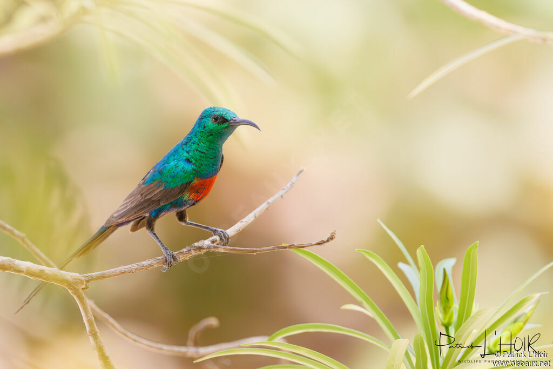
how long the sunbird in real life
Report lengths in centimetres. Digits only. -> 14
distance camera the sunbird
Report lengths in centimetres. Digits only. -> 30
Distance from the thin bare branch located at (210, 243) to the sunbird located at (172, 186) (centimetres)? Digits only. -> 3
